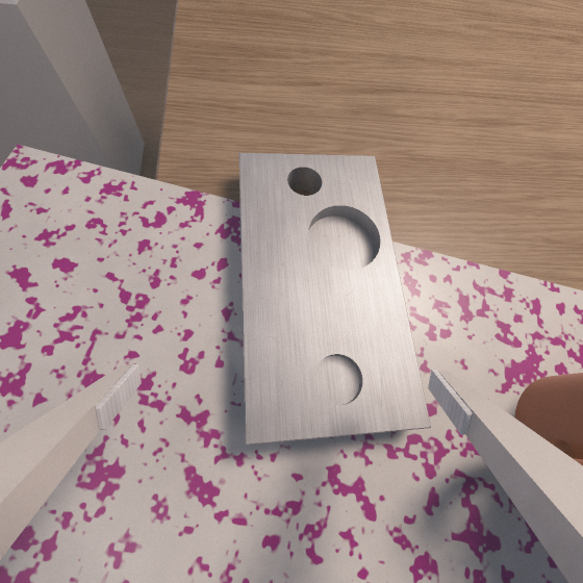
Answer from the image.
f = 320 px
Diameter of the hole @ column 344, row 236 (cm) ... 4.2
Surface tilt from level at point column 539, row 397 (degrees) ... 90
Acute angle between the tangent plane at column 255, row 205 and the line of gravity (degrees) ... 90
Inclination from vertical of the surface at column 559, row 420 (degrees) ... 0
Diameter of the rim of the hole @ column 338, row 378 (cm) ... 2.4
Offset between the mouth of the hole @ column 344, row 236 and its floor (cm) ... 1.1
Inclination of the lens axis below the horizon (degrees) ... 69
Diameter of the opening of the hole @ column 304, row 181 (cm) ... 2.1
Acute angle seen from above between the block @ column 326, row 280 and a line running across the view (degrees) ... 86
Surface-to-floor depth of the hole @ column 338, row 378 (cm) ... 0.5
